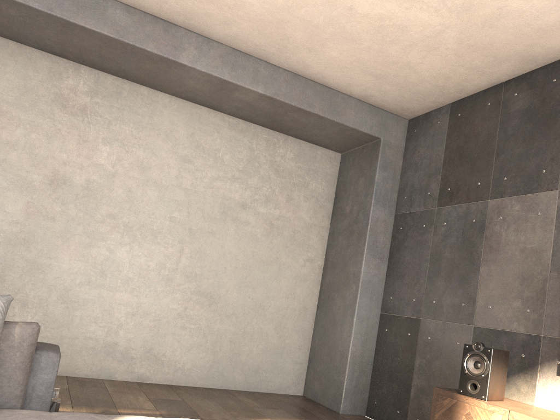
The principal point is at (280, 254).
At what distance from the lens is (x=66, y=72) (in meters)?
4.30

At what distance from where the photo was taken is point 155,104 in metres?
4.64

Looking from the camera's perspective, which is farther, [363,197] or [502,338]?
[363,197]

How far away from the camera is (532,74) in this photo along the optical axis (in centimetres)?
376

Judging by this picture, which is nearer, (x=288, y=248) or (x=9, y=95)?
(x=9, y=95)

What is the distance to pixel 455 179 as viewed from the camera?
4.28 metres

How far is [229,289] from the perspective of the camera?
4.93 m

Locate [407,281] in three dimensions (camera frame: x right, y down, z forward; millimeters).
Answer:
(1204, 262, 4575)

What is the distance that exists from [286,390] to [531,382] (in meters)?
2.59

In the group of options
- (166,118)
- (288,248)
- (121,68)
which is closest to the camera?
(121,68)

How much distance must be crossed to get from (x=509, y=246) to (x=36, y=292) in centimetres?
388

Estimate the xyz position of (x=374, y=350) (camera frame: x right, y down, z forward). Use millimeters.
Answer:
(943, 959, 4799)

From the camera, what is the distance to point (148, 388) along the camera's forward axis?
431 centimetres

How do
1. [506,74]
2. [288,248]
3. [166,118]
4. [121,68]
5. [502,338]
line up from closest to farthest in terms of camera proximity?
[502,338], [506,74], [121,68], [166,118], [288,248]

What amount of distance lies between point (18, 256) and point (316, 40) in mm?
3063

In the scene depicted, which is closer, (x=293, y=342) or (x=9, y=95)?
(x=9, y=95)

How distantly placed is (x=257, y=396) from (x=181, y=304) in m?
1.19

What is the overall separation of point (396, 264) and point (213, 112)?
2.39 m

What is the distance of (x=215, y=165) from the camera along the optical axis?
4892 mm

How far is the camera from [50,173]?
4.22m

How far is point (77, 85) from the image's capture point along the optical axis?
4.34m

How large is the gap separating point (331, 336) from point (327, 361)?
0.26 metres

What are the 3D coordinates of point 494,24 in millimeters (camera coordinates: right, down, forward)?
(1469, -1574, 3313)
